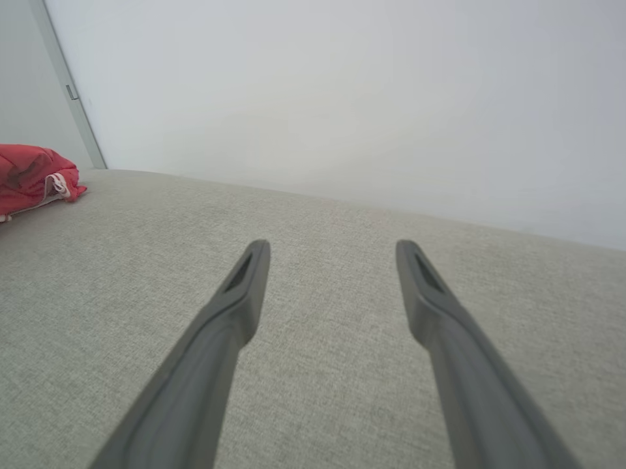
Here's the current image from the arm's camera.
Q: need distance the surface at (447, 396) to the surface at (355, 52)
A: ~51.6cm
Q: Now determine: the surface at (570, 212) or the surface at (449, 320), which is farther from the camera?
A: The surface at (570, 212)
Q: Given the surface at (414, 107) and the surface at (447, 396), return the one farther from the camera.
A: The surface at (414, 107)
